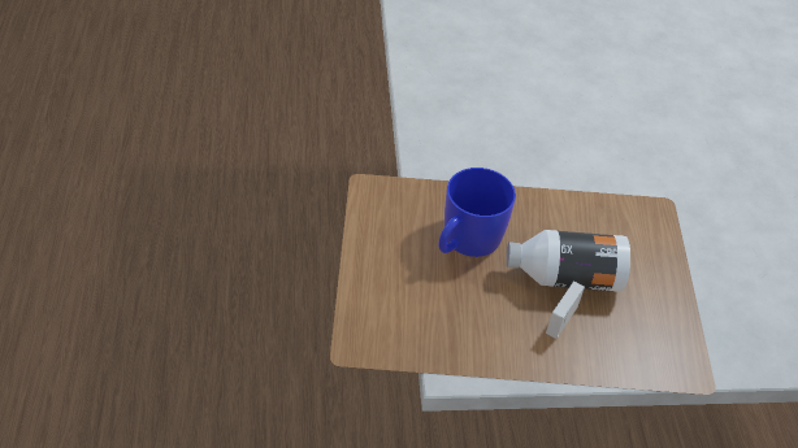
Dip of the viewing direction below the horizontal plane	48 deg
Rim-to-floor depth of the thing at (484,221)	3 inches
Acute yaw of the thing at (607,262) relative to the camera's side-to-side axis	3 deg
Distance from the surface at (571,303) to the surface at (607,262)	3 inches
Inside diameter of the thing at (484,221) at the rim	3 inches
